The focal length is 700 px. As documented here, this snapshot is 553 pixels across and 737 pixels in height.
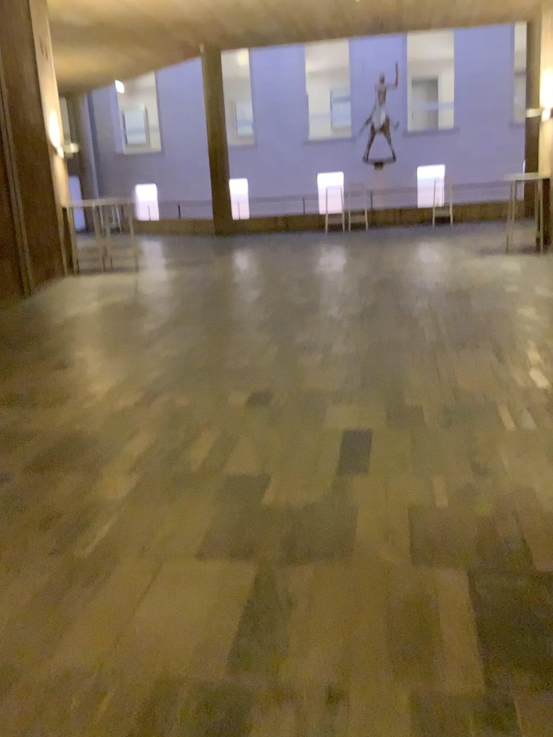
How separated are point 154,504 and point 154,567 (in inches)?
20.0

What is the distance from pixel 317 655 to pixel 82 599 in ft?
2.75

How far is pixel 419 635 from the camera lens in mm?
2062

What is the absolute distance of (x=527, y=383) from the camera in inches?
169

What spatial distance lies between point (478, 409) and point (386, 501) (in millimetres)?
1251

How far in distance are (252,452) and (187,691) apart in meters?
1.68

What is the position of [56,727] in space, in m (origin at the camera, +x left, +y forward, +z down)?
(0.56, 1.81, 0.91)

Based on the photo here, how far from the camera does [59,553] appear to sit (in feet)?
8.70

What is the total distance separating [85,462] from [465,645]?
7.06ft

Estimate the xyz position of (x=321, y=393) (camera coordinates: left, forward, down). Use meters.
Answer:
(-0.28, 4.38, 0.16)

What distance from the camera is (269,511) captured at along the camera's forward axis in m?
2.89

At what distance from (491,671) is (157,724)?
34.9 inches

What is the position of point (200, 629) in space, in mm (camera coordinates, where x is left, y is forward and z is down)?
(232, 2151, 793)

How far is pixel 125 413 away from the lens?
422cm

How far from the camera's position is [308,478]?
125 inches

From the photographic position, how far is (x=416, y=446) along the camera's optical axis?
3.47 m

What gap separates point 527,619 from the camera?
6.87 ft

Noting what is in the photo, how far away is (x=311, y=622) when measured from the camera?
2148mm
